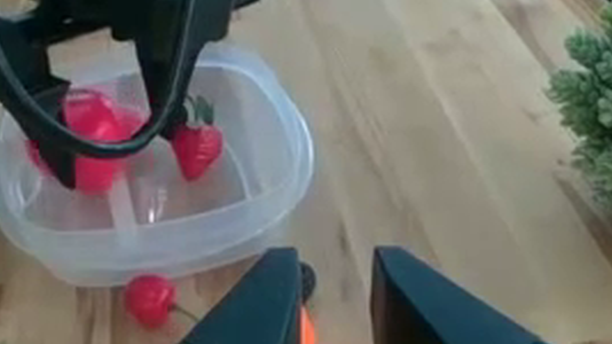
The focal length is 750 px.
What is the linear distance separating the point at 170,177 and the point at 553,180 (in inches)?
9.19

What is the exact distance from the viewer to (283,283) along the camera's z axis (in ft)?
0.302

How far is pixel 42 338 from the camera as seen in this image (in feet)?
1.221

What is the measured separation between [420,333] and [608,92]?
307mm

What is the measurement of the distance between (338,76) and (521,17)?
0.175m

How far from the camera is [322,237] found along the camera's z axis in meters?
0.424

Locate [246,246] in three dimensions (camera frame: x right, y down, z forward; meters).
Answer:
(-0.032, 0.039, 0.393)

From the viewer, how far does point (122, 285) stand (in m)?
0.399

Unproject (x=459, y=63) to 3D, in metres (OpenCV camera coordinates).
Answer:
(0.113, -0.081, 0.554)

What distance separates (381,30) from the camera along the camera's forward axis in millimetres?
590

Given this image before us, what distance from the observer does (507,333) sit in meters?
0.078

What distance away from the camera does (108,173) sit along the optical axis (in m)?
0.423

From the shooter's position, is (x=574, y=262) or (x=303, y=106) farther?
(x=303, y=106)

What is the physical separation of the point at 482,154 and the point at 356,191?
8.9cm

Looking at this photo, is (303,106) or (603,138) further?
(303,106)

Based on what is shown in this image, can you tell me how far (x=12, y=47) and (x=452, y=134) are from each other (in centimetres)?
28.5

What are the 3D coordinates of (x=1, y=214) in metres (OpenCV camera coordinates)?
(-0.155, 0.021, 0.371)

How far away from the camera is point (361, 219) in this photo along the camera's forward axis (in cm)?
43.4

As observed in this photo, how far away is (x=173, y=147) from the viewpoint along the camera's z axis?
17.62 inches

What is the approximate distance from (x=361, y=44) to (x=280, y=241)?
0.707ft

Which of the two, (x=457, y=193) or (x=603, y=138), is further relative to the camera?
(x=457, y=193)
